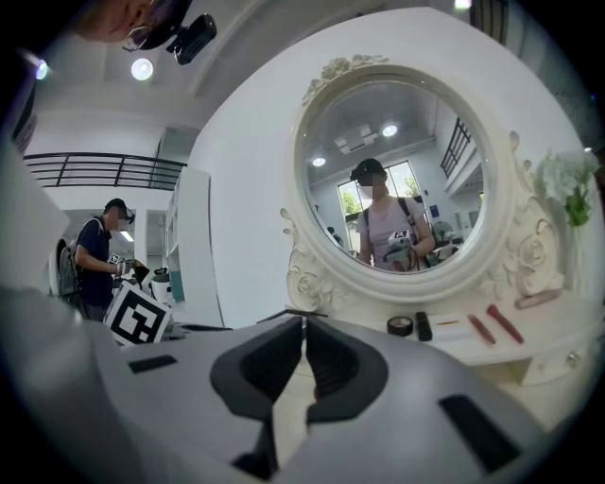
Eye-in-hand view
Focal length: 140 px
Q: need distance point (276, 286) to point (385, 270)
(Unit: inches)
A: That's roughly 14.7in.
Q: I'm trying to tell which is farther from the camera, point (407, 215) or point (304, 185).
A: point (304, 185)
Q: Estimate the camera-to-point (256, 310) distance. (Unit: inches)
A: That's 24.1in.
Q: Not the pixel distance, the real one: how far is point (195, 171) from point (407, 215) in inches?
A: About 57.5in apart.
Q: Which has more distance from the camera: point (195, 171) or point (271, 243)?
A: It would be point (195, 171).
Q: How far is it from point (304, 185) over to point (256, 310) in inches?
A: About 22.6in.
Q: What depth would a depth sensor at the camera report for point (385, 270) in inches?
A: 10.6in.
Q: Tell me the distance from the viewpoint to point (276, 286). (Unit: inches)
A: The camera is 20.0in from point (276, 286).
